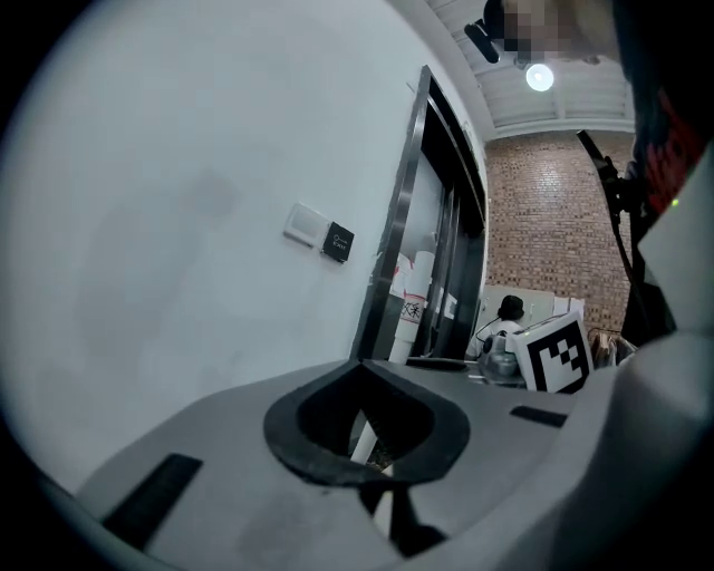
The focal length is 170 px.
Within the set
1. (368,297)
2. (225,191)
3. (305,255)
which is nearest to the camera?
(225,191)

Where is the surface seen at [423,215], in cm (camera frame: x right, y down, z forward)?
(51.1, -54.9, 123.5)

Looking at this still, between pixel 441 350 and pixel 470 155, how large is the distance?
2624 mm

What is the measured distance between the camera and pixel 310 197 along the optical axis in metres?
0.40

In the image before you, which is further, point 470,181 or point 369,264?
point 470,181

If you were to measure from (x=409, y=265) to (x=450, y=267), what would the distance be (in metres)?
0.78

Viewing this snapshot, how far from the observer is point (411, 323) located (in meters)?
0.18

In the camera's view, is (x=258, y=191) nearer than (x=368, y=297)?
Yes

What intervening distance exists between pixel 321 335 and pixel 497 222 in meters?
4.06

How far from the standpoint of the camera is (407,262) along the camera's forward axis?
1.12 m

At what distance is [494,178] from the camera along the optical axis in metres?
2.93

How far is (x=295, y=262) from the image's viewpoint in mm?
391

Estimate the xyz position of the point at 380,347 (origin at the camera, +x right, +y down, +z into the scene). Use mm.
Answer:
(138, 393, 1011)

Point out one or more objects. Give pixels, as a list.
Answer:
- white handle [364,444]

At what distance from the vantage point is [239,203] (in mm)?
284

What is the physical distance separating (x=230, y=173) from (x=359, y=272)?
43.3cm

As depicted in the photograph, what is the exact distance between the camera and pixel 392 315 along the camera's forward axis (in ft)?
3.45

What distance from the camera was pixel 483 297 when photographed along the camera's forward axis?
252.5 centimetres
